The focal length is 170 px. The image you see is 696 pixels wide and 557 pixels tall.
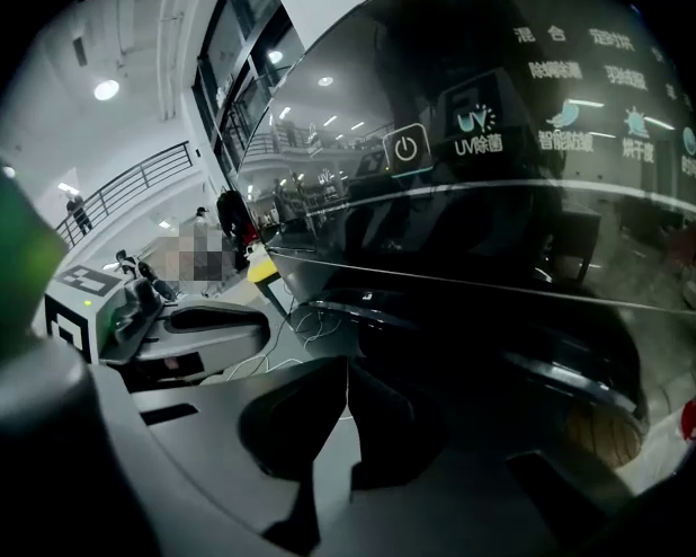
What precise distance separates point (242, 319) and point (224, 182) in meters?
4.421

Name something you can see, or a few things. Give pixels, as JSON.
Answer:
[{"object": "control panel", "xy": [552, 106]}]

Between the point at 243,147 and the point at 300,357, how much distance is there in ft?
9.125

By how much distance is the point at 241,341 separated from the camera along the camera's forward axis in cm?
11.4

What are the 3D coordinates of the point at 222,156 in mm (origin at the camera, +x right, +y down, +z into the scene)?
(-2677, -2587, 2653)

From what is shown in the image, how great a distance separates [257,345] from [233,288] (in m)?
3.008

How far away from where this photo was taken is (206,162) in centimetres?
259.5

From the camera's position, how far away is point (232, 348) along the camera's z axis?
109mm

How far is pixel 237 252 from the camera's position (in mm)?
3273

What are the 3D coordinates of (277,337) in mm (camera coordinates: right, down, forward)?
(-529, 445, 1193)

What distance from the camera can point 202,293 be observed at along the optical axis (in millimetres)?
2775

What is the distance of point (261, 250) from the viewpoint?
1.157 meters

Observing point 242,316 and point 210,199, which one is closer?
point 242,316

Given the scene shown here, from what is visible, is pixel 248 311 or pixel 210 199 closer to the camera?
pixel 248 311

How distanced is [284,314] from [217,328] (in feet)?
2.934

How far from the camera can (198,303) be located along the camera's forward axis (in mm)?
144

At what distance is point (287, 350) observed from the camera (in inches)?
41.78

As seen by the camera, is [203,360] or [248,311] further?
[248,311]
